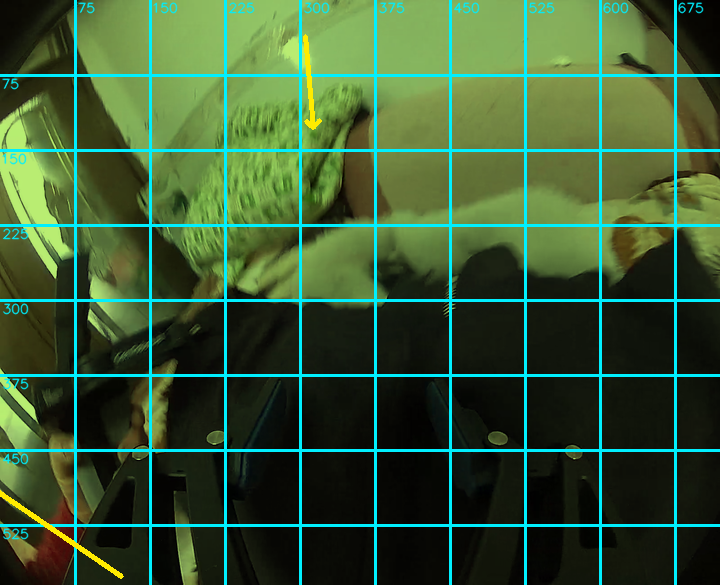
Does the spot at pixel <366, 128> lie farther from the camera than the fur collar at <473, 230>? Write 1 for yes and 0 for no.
1
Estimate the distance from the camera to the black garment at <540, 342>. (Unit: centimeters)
9.8 cm
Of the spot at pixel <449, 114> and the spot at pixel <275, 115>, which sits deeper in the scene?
the spot at pixel <275, 115>
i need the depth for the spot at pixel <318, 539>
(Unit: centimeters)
7.9 cm
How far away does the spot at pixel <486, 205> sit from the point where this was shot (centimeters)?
20.4 cm
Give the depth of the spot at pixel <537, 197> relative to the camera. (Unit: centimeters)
16.8 cm
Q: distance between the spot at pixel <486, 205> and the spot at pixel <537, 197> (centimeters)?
4.7 cm
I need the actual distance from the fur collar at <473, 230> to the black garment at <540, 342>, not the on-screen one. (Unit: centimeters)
14.2 cm
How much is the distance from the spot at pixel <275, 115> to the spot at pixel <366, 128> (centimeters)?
32.0 cm
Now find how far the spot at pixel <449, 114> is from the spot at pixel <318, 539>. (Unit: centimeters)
51.7 cm
